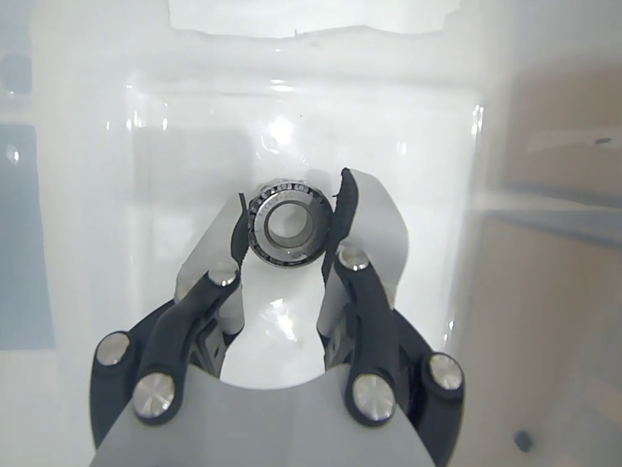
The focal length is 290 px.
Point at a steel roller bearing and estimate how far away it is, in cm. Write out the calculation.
Location: (289, 228)
Edges: (290, 180), (290, 267)
Size in the image = 267 - 180 = 87 px
Real size ~ 3.7 cm
Depth = focal length * real size / size in the image = 290 * 3.7 / 87 = 12.3 cm
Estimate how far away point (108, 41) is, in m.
0.12
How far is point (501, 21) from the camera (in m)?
0.13
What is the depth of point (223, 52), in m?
0.13
